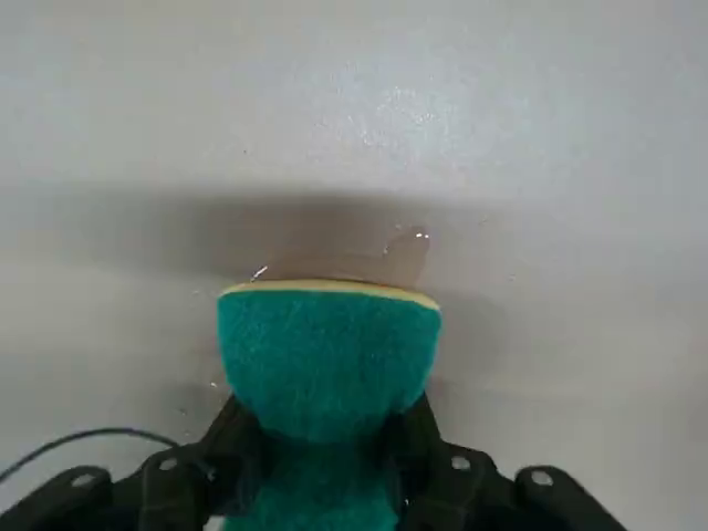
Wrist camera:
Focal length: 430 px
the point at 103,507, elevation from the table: 7.7 centimetres
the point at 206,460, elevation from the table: 6.4 centimetres
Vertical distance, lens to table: 15.4 centimetres
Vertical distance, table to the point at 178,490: 7.8 centimetres
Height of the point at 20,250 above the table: 0.0 centimetres
